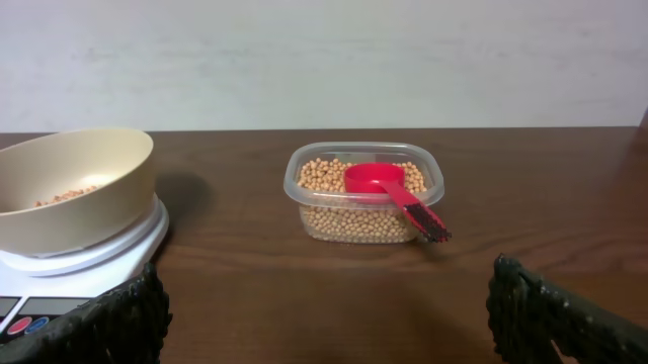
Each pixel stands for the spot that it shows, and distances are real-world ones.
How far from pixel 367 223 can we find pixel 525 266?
16.0 centimetres

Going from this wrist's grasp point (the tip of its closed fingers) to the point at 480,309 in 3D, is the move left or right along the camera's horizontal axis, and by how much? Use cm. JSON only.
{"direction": "right", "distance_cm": 13.5}

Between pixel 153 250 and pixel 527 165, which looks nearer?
pixel 153 250

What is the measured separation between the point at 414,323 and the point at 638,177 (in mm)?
423

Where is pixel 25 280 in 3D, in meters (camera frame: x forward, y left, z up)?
(0.290, 0.263, -0.089)

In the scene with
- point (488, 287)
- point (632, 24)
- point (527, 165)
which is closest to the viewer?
point (488, 287)

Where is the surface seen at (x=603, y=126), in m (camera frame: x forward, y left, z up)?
(0.600, -0.522, 0.099)

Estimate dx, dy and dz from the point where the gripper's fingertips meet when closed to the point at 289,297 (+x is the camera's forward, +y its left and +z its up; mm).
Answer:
(198, 28, -70)

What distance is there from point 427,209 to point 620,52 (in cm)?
54.5

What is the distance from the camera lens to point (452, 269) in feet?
1.034

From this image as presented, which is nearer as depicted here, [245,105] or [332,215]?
[332,215]

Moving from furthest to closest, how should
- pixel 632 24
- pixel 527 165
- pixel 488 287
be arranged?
pixel 632 24
pixel 527 165
pixel 488 287

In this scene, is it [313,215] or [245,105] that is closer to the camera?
[313,215]

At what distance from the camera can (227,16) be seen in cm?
52.2

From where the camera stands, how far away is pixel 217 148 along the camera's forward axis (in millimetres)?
562

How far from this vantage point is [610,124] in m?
0.610

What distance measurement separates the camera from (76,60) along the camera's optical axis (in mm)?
561

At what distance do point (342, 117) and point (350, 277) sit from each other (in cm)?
36.1

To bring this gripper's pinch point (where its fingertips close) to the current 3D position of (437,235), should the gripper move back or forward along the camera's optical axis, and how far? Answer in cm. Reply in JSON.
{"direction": "forward", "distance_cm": 14.7}

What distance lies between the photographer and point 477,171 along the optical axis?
1.553 feet

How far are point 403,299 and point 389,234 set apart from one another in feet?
0.221

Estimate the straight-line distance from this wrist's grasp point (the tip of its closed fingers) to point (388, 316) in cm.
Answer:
20.4

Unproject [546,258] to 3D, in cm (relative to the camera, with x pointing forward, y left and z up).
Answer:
(32.3, -22.4, -7.8)

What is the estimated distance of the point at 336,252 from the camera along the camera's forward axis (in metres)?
0.340

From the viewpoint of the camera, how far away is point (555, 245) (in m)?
0.340

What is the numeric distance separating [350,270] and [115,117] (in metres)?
0.549

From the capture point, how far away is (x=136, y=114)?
0.610 meters
